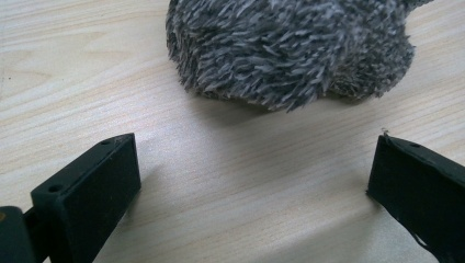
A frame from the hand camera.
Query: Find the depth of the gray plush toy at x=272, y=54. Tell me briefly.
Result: I'd estimate 2.5 inches.
